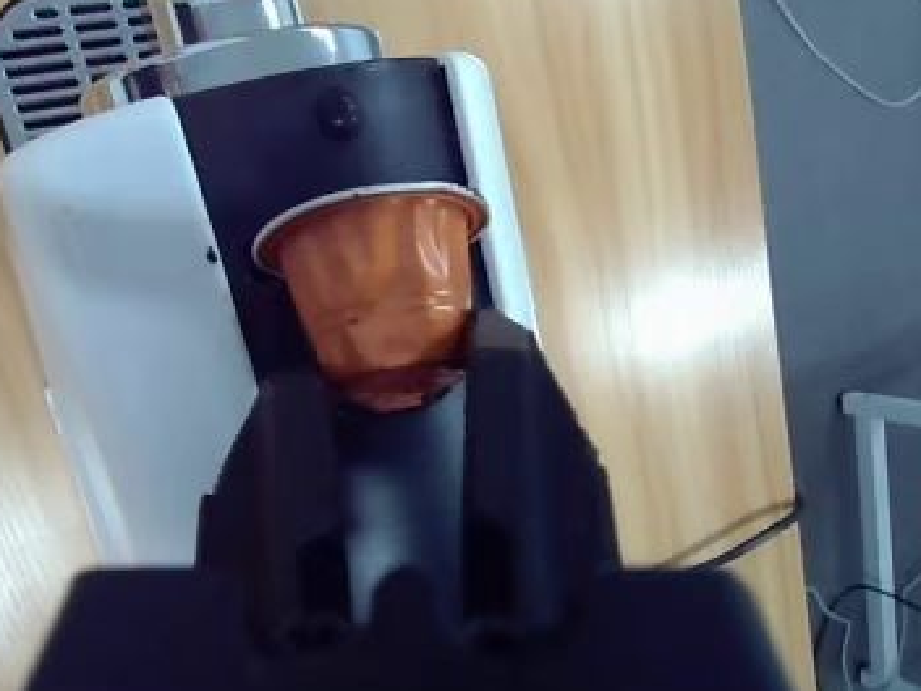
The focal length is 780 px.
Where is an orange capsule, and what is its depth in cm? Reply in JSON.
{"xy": [375, 289], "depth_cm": 11.2}
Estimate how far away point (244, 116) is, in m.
0.123
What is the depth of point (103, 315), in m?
0.133
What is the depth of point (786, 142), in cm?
155.1
